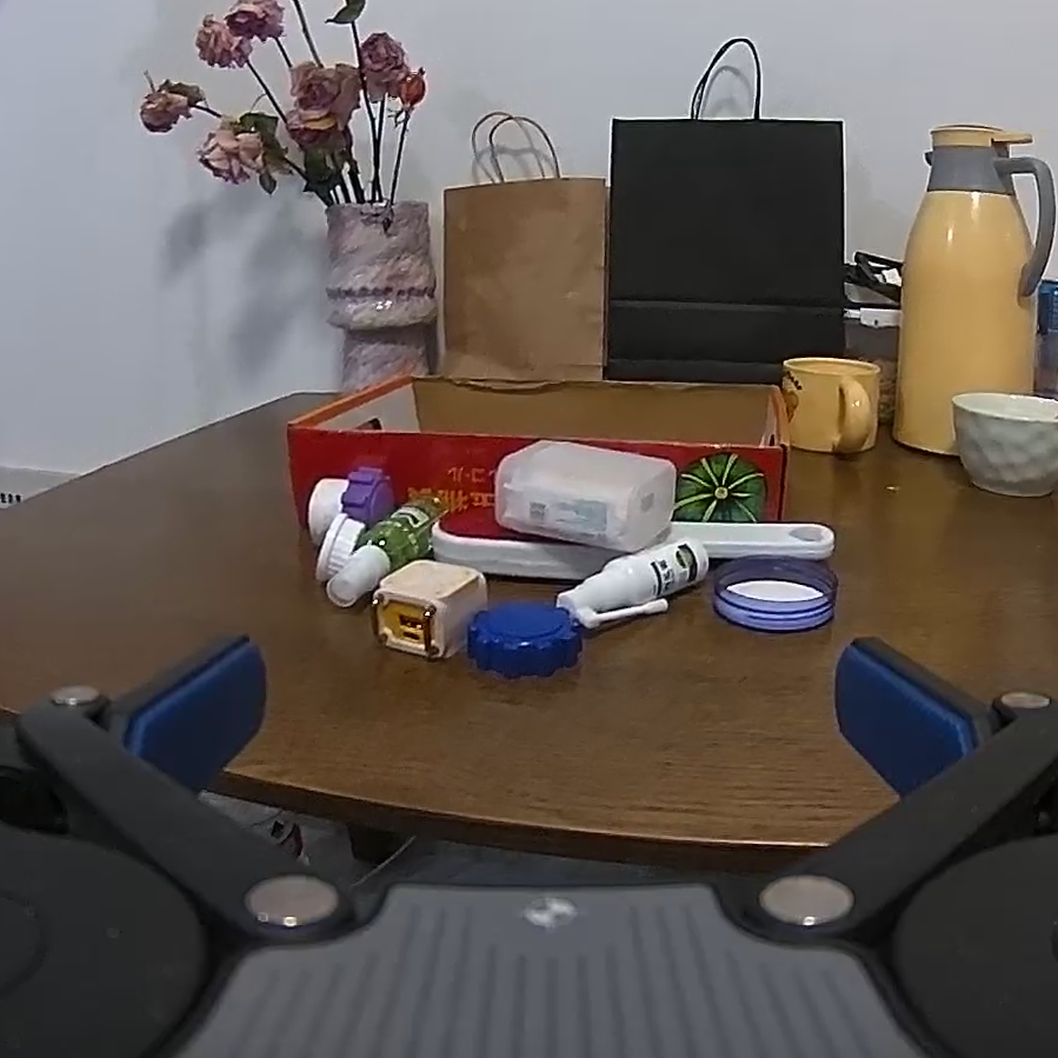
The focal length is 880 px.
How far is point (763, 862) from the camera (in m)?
0.266
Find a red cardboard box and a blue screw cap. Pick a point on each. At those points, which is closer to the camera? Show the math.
Red cardboard box: pixel (430, 461), depth ≈ 55.2 cm
Blue screw cap: pixel (507, 637), depth ≈ 39.2 cm
Comparison: 39.2 < 55.2
Answer: blue screw cap
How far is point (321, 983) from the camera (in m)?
0.046
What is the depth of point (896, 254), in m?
0.960
